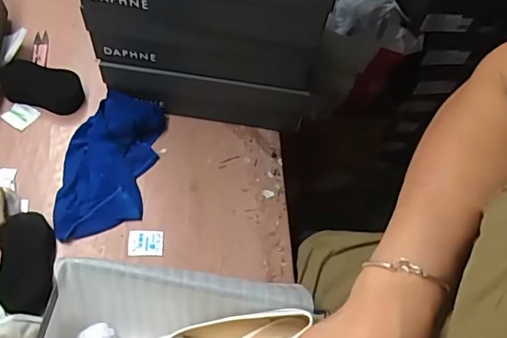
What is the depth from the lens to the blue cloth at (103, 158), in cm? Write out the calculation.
Edges: (109, 91), (67, 243)
Real span across the line of sight ~ 22.6 cm
Span in pixels = sqrt((109 - 67)**2 + (243 - 91)**2) = 158 px
Focal length ~ 480 px
Distance from the camera = focal length * real span / span in pixels = 480 * 22.6 / 158 = 68.7 cm
